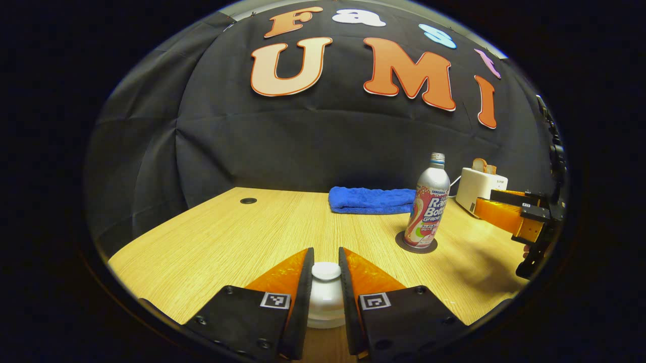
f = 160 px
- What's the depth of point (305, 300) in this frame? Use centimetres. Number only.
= 6.7
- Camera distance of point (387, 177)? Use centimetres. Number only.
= 55.5
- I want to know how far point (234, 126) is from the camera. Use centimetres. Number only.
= 52.1
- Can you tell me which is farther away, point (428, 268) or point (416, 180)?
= point (416, 180)
